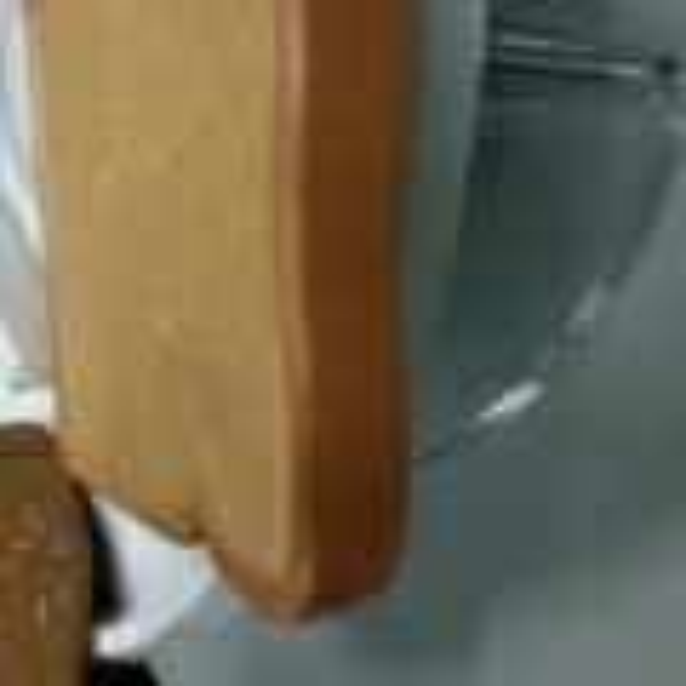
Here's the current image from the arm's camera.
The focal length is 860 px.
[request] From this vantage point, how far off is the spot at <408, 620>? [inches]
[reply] approximately 9.8 inches
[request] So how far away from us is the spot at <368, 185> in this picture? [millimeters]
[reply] approximately 84 millimeters
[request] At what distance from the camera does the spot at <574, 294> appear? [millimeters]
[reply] approximately 185 millimeters
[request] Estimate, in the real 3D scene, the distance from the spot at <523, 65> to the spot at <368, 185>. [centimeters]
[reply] approximately 7.7 centimeters
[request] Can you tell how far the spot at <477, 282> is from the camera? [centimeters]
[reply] approximately 19.0 centimeters
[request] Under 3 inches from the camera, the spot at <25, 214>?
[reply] no
